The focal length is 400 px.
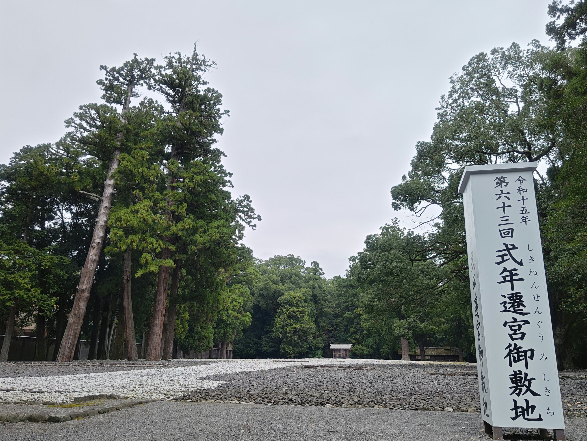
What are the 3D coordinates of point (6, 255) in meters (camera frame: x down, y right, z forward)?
(1.37, -11.20, 15.96)

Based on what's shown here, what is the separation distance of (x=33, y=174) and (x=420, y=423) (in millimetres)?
17711

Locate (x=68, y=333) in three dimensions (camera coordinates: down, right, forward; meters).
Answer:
(3.89, -7.75, 13.96)

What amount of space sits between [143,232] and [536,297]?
1383 centimetres

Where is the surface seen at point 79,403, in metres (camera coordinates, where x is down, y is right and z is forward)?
(1.90, -2.21, 4.19)

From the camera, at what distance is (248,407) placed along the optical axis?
4438 mm

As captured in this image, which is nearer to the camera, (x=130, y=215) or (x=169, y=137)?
(x=130, y=215)

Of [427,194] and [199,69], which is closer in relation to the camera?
[427,194]

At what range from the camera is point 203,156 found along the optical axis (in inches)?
684

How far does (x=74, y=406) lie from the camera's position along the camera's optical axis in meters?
3.94

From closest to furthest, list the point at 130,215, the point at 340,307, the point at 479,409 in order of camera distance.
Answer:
the point at 479,409 < the point at 130,215 < the point at 340,307

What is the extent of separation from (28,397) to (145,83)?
52.1 feet

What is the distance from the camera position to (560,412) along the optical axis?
2922 millimetres

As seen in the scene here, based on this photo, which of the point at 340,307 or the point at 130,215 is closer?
the point at 130,215

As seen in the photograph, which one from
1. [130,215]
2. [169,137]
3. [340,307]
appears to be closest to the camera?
[130,215]

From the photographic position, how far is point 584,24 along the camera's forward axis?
7.19 meters

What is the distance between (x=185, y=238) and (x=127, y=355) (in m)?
4.85

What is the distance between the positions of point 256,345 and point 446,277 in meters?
27.4

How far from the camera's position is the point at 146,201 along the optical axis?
579 inches

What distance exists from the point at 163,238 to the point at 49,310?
5.78 metres

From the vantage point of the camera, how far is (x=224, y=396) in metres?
5.22

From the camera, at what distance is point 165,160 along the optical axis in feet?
58.5

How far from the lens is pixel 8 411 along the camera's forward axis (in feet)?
11.8
